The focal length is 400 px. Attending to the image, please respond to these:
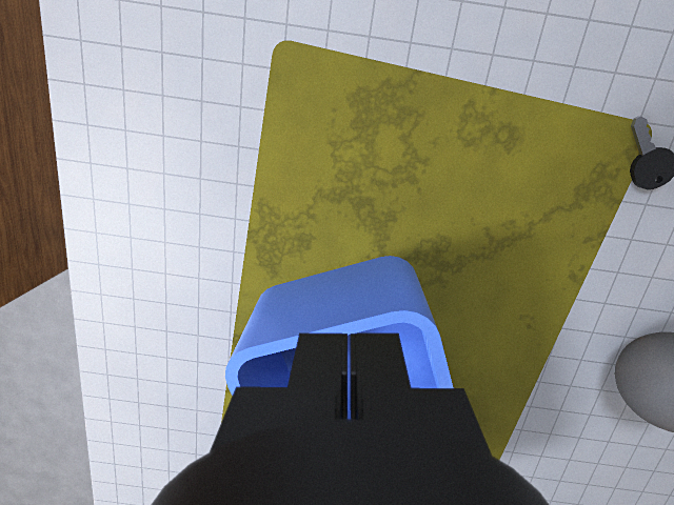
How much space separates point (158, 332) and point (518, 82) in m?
0.264

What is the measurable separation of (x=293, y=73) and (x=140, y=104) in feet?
0.281

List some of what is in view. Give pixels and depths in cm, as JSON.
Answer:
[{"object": "key", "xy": [650, 159], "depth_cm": 21.3}]

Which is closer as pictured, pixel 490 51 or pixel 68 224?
pixel 490 51

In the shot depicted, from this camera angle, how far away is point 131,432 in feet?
0.977

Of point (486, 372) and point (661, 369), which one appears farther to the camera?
point (486, 372)

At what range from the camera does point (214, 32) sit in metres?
0.203

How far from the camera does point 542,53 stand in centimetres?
20.1

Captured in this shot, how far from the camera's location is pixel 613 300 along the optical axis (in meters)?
0.247

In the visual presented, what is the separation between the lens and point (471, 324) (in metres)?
0.256

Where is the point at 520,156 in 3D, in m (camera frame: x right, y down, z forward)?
(0.101, -0.053, 0.219)

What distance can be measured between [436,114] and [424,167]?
0.094 ft

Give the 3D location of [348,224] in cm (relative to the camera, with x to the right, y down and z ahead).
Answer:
(0.7, -1.7, 23.6)

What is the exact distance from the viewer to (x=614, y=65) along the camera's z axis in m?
0.202

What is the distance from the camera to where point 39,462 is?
4.902 ft

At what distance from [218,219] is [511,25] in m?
0.187

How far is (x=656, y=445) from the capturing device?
0.285 m
